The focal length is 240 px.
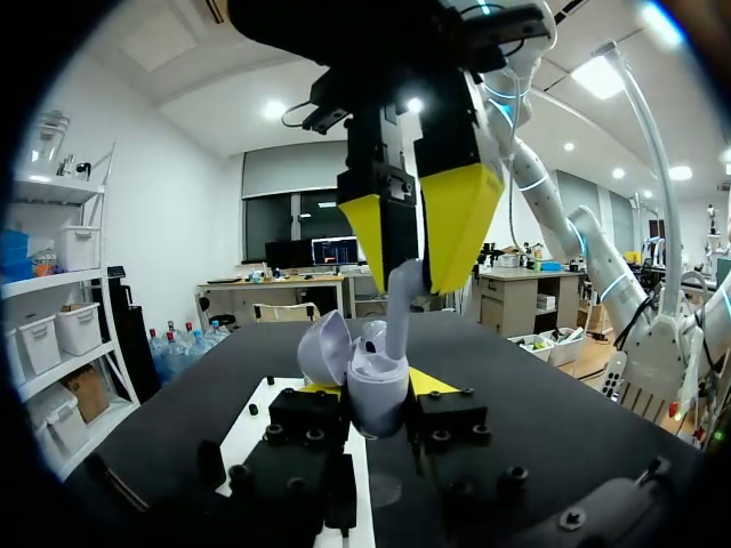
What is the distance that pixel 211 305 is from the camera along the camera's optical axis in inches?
99.79

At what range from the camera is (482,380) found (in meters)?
0.320

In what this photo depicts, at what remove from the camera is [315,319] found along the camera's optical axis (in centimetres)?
152.5

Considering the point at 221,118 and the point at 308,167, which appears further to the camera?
the point at 308,167

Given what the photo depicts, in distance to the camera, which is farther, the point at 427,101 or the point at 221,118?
the point at 221,118

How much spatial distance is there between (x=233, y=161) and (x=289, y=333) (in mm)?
3284

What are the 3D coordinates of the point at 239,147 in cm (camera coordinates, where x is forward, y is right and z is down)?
(241.4, -178.6, -170.6)

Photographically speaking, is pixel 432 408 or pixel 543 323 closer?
pixel 432 408

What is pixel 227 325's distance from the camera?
1.933 m

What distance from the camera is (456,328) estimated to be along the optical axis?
583 mm

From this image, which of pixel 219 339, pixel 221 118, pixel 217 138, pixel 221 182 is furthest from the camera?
pixel 221 182

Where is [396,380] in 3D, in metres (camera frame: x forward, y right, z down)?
(0.077, 0.007, 0.035)

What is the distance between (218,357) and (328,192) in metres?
2.783

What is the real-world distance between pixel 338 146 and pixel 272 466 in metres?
3.258

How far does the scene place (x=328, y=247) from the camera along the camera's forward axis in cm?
260.1

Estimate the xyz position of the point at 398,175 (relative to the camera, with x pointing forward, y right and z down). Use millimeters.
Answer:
(90, 9, -42)

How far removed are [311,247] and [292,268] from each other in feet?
1.033

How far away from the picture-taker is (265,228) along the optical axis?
2853 millimetres

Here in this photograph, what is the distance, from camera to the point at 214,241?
2488mm

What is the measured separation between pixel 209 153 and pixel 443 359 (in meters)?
3.314

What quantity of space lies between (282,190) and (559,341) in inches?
131.34

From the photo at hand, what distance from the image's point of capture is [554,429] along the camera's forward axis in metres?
0.175

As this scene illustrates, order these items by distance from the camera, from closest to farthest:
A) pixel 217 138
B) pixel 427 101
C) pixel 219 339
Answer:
pixel 427 101
pixel 219 339
pixel 217 138
